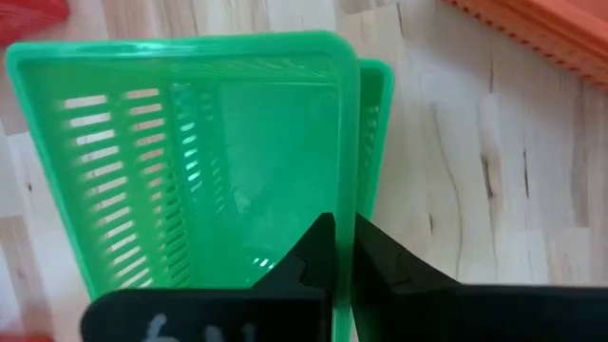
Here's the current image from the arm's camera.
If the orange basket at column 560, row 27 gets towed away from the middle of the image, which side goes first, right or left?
right

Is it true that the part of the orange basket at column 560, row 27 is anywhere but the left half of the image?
yes

